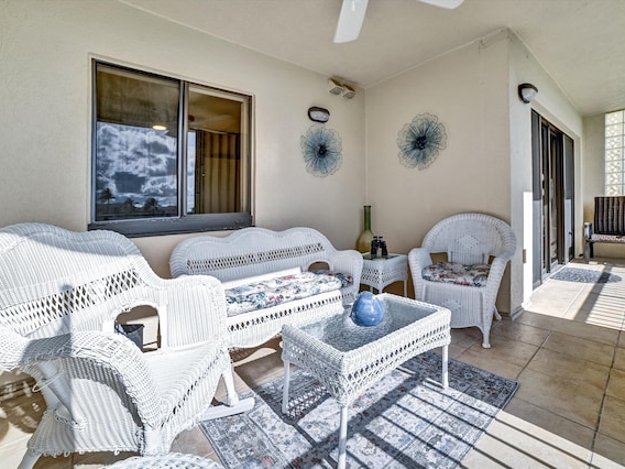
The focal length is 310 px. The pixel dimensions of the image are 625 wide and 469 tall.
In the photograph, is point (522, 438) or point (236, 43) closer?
point (522, 438)

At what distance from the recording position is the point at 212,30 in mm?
2800

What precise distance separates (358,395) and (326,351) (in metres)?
0.22

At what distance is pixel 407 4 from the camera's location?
2.44 meters

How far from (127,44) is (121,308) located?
6.62ft

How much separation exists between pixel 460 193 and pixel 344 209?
4.50ft

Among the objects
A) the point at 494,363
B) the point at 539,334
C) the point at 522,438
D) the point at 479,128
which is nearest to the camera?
the point at 522,438

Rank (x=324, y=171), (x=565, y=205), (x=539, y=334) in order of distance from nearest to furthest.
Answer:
(x=539, y=334) < (x=324, y=171) < (x=565, y=205)

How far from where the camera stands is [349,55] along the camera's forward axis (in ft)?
10.8

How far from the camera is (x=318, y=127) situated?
3.62 m

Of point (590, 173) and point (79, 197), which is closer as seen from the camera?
point (79, 197)

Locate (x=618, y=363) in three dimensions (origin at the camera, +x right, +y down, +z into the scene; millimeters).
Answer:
(2118, 892, 2040)

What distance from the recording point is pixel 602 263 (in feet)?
16.8

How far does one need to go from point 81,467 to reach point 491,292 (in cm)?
264

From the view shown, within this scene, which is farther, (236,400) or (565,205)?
(565,205)

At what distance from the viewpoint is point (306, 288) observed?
2.36 m

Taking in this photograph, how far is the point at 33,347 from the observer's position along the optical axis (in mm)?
1016

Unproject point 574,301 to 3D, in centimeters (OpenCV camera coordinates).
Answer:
(294, 74, 333)

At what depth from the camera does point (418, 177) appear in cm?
357

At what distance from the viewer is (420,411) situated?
164 centimetres

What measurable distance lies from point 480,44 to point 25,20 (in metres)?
3.61

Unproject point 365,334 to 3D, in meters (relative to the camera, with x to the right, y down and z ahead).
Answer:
(0.30, 0.55, 1.70)

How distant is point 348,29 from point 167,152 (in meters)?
1.74
